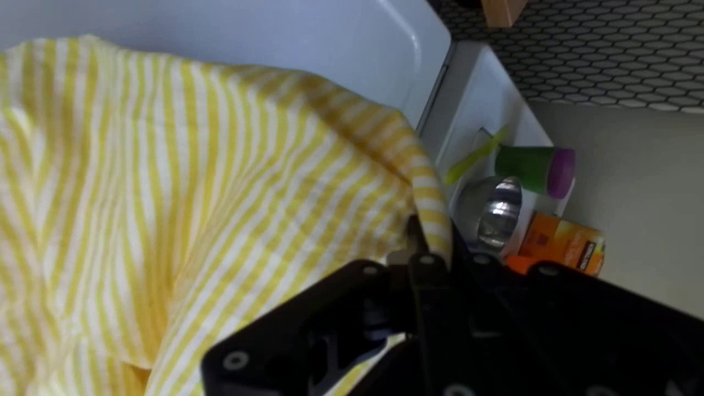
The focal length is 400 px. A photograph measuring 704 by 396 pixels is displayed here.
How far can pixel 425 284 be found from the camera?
4.25 inches

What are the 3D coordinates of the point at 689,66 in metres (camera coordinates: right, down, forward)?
(0.599, -0.240, 0.724)

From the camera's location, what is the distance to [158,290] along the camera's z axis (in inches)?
9.33

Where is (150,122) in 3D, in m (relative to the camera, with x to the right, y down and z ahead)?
(-0.111, -0.042, 0.220)

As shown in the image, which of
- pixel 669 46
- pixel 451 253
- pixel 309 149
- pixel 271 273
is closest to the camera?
pixel 451 253

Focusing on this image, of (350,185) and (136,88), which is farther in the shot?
(136,88)

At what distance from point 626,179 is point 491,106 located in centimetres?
46.5

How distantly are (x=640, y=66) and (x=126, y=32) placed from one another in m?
0.89

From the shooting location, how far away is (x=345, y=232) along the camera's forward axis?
0.544 ft

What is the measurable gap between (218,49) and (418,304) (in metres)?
0.24

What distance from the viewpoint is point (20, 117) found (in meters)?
0.20

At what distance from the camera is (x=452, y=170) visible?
0.54 m

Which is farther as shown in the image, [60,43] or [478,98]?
[478,98]

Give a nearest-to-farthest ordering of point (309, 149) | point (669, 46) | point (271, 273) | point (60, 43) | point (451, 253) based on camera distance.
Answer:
1. point (451, 253)
2. point (271, 273)
3. point (309, 149)
4. point (60, 43)
5. point (669, 46)

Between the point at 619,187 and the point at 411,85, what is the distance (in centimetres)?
64.6

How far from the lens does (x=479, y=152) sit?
57.7cm

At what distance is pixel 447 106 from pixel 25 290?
445 millimetres

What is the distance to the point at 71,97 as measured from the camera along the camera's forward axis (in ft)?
0.71

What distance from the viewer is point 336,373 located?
4.23 inches

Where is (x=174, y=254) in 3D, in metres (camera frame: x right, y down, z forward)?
(-0.105, 0.032, 0.235)

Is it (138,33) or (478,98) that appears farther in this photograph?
(478,98)

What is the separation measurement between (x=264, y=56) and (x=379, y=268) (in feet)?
0.74

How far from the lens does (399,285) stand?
123 millimetres
